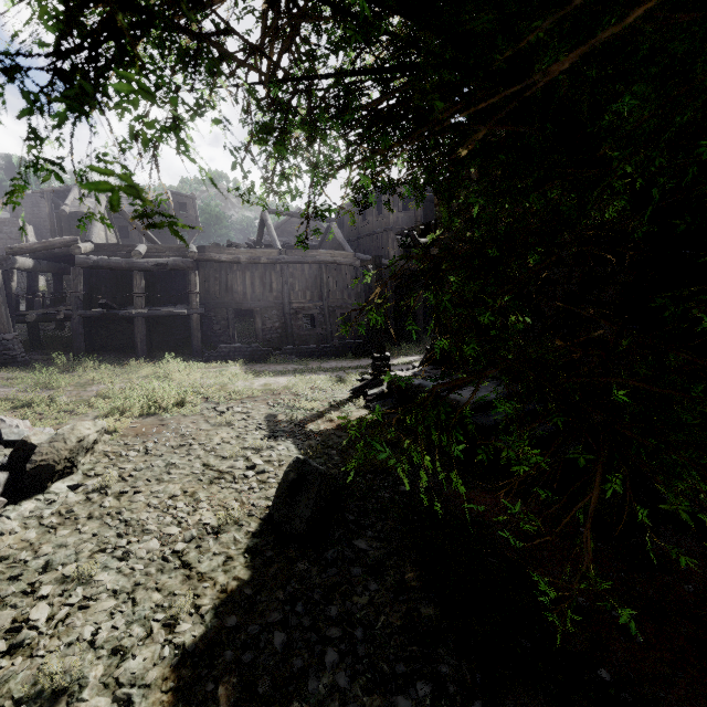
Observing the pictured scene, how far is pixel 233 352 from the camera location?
16547mm

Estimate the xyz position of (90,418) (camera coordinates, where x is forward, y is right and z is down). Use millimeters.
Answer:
(8898, -6632, 1627)

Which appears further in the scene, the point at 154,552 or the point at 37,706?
the point at 154,552

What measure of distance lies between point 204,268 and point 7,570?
16.6 metres

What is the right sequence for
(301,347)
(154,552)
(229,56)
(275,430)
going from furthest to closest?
(301,347) > (275,430) > (154,552) > (229,56)

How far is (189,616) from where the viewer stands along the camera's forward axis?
3.88 meters

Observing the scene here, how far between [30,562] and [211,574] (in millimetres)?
2285

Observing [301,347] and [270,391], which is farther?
[301,347]

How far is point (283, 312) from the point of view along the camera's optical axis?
20719 mm

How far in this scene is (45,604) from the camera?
3.90 m

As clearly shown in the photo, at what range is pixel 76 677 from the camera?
10.6 ft

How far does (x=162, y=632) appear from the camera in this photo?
3.67 meters

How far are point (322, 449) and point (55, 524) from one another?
4.58 m

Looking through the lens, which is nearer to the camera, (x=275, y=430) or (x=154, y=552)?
(x=154, y=552)

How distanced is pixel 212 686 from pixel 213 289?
60.0 ft

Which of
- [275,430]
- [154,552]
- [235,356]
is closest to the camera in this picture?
[154,552]

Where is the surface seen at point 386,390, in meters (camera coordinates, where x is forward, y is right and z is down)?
(11.42, 1.05, 1.20)

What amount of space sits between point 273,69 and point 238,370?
14.0 metres

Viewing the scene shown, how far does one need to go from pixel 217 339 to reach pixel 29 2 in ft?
66.4

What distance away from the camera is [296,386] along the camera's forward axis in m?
12.8

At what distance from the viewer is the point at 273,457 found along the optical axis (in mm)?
7383

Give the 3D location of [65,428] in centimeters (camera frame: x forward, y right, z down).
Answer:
(604, -491, 127)

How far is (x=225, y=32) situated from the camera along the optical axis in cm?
87
